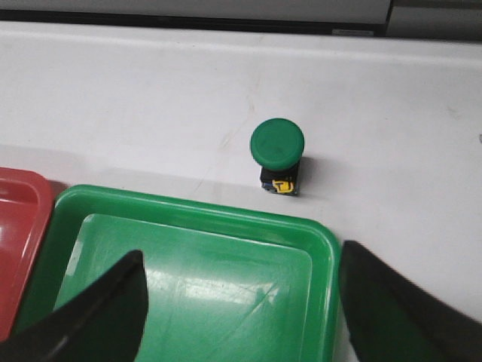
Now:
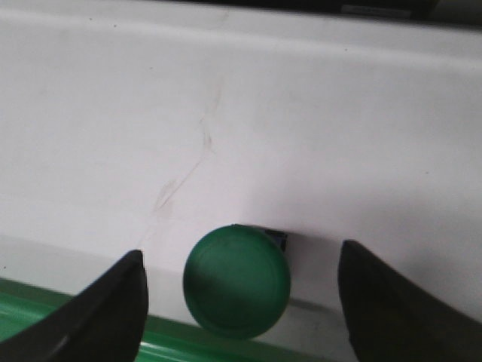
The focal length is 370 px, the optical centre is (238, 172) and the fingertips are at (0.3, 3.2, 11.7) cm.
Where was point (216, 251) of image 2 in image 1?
[267, 128]
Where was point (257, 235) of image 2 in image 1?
[288, 121]
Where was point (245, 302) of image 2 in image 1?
[282, 148]
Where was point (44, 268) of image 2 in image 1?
[150, 185]
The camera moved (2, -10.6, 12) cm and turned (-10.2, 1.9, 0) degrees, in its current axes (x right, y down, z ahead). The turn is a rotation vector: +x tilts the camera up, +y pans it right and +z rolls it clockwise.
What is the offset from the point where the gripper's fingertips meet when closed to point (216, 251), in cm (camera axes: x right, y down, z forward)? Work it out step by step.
Match in image 1: (267, 128)
Lens distortion: small
With the camera's turn undone = (267, 128) rotated by (10.2, -1.9, 0) degrees = (256, 59)
Disparity in y = 59 - 251 = -192 px
Pixels from centre = 59 - 172 = -113 px
Depth = (focal length · move down - pixels from centre · move ahead) / disparity = (370 · (-10.6) - (-113) · 12) / (-192) = (-3922 - (-1356)) / (-192) = -2566 / (-192) = 13.4 cm
Right of the camera = (x - centre x) · depth / focal length = (216 - 238) · 13.4 / 370 = -0.8 cm
Down from the camera = (y - centre y) · depth / focal length = (251 - 172) · 13.4 / 370 = 2.9 cm
Offset = (right, down, depth) - fingertips = (-0.8, 2.9, 13.4) - (0.3, 3.2, 11.7) = (-1.1, -0.3, 1.7) cm
Would the fingertips close on that exact spot? no
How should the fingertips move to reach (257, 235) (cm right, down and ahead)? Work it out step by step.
Match in image 1: (288, 121)
Lens distortion: small
With the camera's turn undone = (288, 121) rotated by (10.2, -1.9, 0) degrees = (277, 52)
Disparity in y = 52 - 235 = -183 px
Pixels from centre = 52 - 172 = -120 px
Depth = (focal length · move down - pixels from centre · move ahead) / disparity = (370 · (-10.6) - (-120) · 12) / (-183) = (-3922 - (-1440)) / (-183) = -2482 / (-183) = 13.6 cm
Right of the camera = (x - centre x) · depth / focal length = (257 - 238) · 13.6 / 370 = 0.7 cm
Down from the camera = (y - centre y) · depth / focal length = (235 - 172) · 13.6 / 370 = 2.3 cm
Offset = (right, down, depth) - fingertips = (0.7, 2.3, 13.6) - (0.3, 3.2, 11.7) = (0.4, -0.9, 1.9) cm
Would the fingertips close on that exact spot? no
